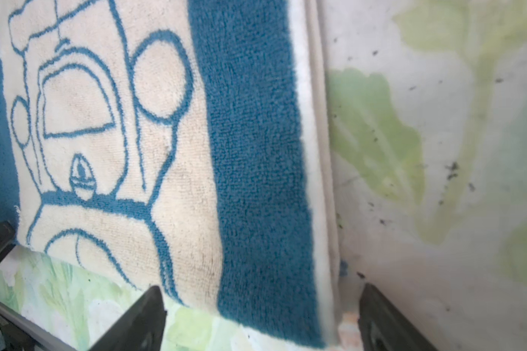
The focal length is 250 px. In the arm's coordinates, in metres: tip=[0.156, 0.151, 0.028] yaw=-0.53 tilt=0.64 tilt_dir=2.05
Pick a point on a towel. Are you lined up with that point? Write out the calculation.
Towel: pixel (151, 48)
Where the gripper would land if it went straight down: (277, 278)
Offset right in the picture ≈ -0.066 m
Offset up in the picture ≈ 0.093 m
Picture right, in the arm's axes = (cos(yaw), sin(yaw)) = (cos(-0.53), sin(-0.53)) = (0.863, -0.506)
Picture up, in the arm's axes = (-sin(yaw), cos(yaw)) = (0.506, 0.863)
Move = offset right × picture right + offset up × picture up = -0.066 × (0.863, -0.506) + 0.093 × (0.506, 0.863) = (-0.010, 0.114) m
Target = tip + move = (0.156, 0.151) + (-0.010, 0.114) = (0.146, 0.265) m
Distance to move = √((-0.010)² + 0.114²) = 0.114 m
Lined up (within 0.02 m)? 0.114 ≥ 0.02, so no
